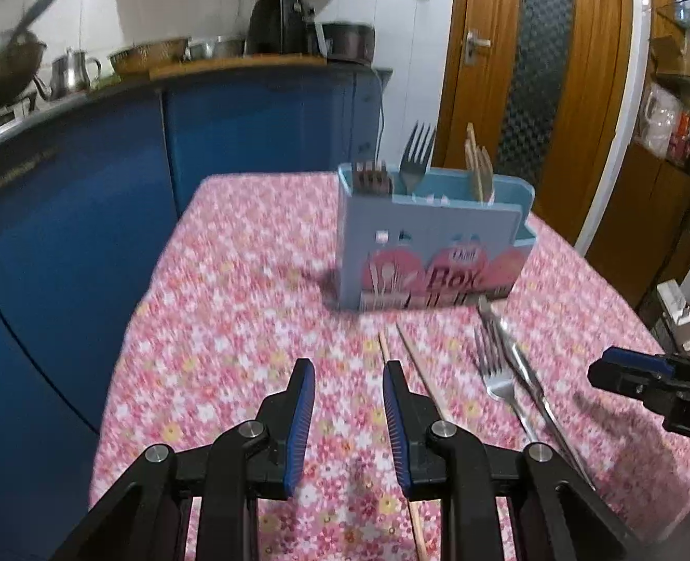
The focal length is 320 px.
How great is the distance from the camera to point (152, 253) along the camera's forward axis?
0.51m

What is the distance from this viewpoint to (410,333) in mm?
258

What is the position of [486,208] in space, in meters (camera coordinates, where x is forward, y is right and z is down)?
(0.224, 0.108, -0.056)

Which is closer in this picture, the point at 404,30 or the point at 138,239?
the point at 138,239

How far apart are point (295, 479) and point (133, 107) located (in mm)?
535

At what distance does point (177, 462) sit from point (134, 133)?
0.51 meters

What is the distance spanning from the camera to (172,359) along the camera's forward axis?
0.22 metres

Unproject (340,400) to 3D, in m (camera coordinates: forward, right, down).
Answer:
(0.205, -0.003, 0.081)

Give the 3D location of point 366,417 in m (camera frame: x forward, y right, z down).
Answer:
(0.196, 0.014, 0.090)

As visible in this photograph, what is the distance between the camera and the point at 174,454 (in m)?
0.07

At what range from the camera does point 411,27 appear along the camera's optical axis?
1134 millimetres

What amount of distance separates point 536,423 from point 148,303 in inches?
13.56

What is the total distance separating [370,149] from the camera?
4.672 feet

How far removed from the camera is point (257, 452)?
0.07m

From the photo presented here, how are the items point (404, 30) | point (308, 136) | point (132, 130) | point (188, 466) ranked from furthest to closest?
point (404, 30)
point (308, 136)
point (132, 130)
point (188, 466)

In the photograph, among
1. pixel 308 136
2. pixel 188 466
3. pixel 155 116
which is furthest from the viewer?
pixel 308 136

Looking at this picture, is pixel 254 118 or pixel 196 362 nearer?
pixel 196 362

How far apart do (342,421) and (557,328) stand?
0.757 ft

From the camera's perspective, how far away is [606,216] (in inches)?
43.18

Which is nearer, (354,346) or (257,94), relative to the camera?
(354,346)

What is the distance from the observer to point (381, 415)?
0.647 ft

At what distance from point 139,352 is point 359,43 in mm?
1405

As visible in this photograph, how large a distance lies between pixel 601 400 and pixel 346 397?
225 millimetres
